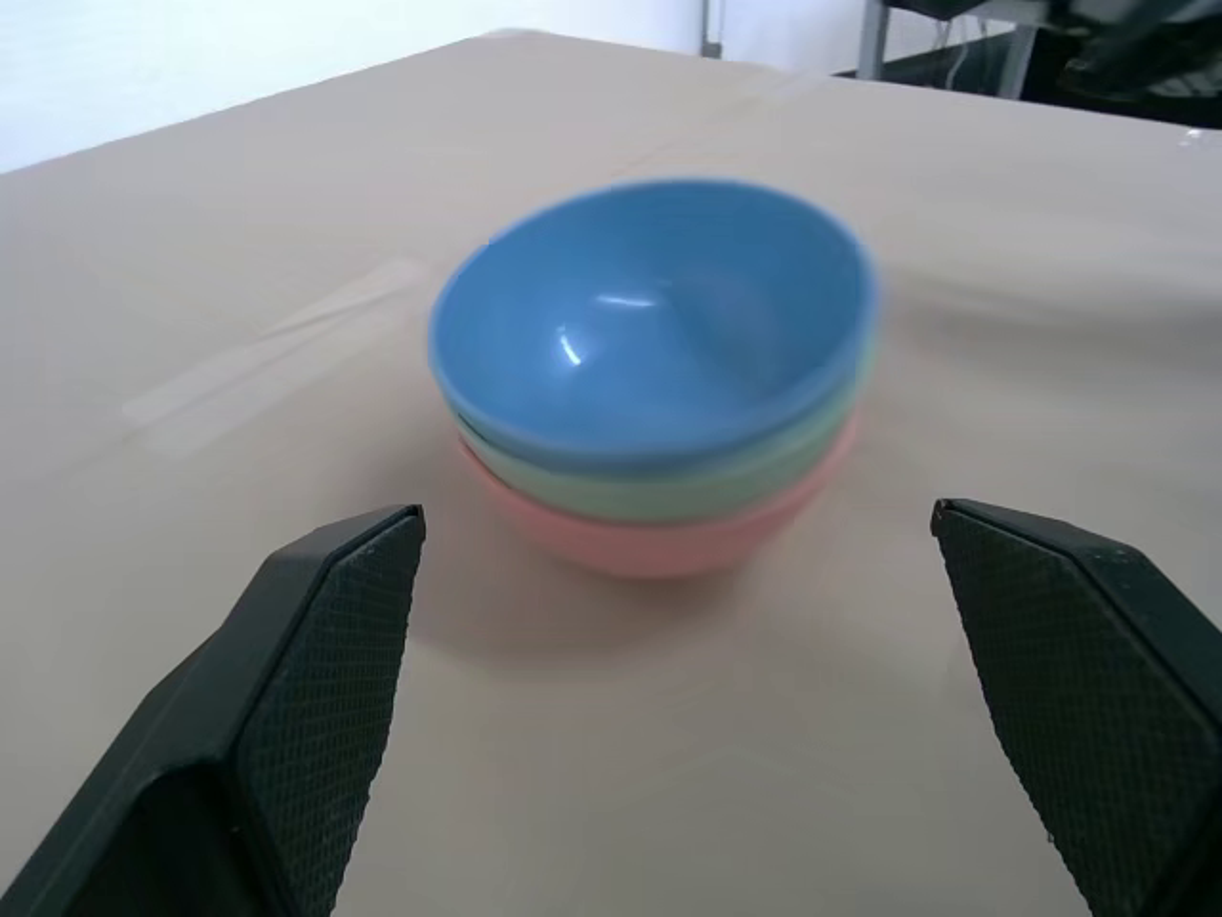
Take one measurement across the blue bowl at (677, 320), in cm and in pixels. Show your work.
True span ≈ 13.2 cm
Edges: (429, 356), (874, 293)
Span in the image = √((874 − 429)² + (356 − 293)²) = 449 px
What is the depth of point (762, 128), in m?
0.600
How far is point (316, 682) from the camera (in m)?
0.068
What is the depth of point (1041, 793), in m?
0.080
